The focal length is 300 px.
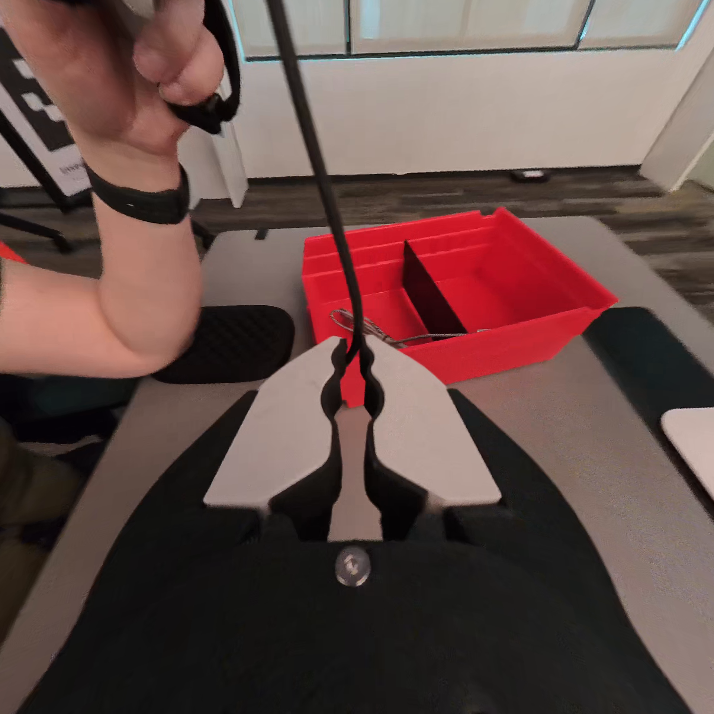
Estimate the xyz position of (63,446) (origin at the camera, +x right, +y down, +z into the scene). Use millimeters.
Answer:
(-570, 174, 582)

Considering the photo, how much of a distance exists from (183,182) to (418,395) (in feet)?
0.842

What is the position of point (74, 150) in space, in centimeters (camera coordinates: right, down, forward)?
(-53.4, -38.9, 56.6)

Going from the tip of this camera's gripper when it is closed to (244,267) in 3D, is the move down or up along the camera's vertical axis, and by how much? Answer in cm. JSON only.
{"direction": "up", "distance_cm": 14.9}

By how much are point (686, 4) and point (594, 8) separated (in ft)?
1.910

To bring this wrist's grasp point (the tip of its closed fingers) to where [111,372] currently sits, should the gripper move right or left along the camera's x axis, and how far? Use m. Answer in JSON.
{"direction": "left", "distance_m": 0.272}

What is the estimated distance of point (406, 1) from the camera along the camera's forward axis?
1.875 metres

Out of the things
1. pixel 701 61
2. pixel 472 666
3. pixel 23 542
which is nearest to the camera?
pixel 472 666

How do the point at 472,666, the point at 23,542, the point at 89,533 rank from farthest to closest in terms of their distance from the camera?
the point at 23,542 > the point at 89,533 > the point at 472,666

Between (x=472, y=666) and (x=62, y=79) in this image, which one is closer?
(x=472, y=666)

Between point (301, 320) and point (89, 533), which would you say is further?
point (301, 320)

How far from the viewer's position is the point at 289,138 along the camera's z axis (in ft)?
7.636

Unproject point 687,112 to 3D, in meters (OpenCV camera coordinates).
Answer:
(2.423, -1.788, 2.194)

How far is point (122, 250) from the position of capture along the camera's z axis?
247 mm

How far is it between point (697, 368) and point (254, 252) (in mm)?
667

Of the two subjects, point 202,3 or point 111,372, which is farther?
point 111,372

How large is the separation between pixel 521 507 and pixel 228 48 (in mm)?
241

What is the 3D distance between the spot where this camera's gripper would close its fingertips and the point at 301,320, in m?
0.307

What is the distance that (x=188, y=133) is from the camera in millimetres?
2049

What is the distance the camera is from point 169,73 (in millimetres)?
143

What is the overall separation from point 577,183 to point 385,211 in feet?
5.379

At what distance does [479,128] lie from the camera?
2.316 m

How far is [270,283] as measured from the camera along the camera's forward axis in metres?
0.495

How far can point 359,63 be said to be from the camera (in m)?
2.028

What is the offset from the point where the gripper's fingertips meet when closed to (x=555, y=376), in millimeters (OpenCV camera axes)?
(240, 31, 216)

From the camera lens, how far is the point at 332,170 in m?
2.504

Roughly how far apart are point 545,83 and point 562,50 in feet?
0.573
